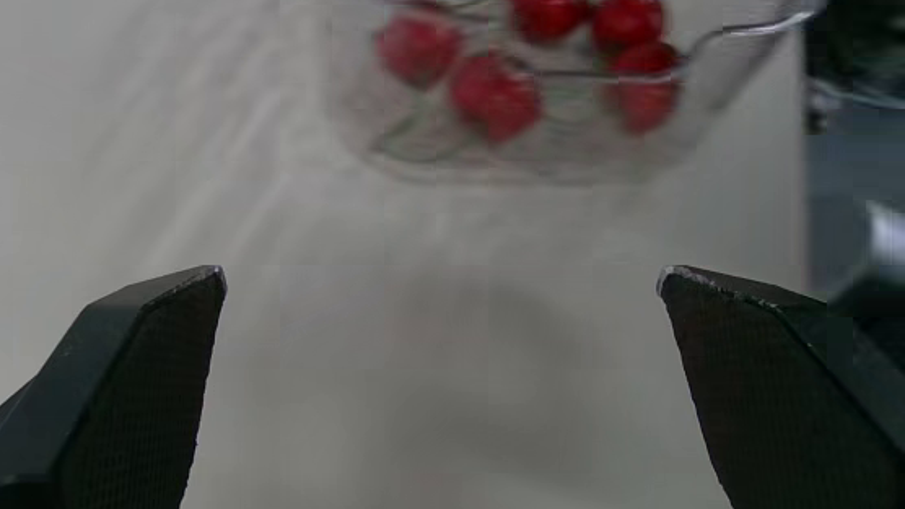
The range from the camera to the cherry at (494, 93) is 237 mm.
The physical width of the cherry at (494, 93) comes out to 36 mm.
